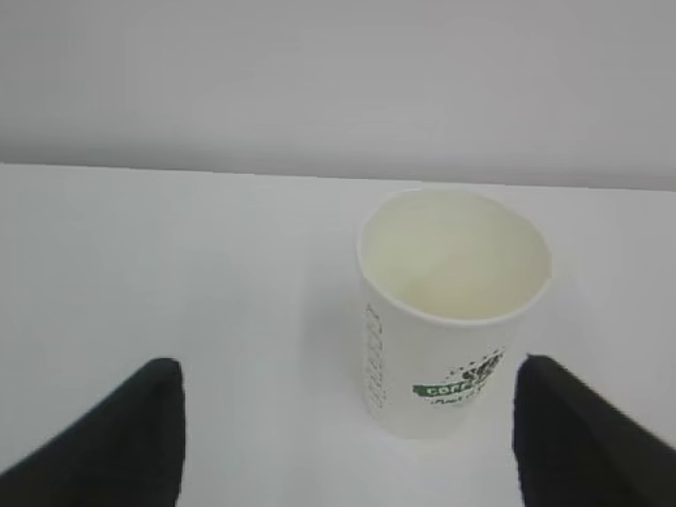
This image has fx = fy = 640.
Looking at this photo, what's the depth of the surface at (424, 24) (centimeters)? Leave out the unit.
46.7

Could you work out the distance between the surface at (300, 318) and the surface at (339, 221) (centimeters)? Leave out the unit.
11.2

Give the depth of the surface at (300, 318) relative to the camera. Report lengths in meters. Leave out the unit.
0.440

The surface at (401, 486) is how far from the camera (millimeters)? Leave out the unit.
347

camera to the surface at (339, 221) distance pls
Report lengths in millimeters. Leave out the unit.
522

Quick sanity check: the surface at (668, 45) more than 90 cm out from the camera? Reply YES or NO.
NO

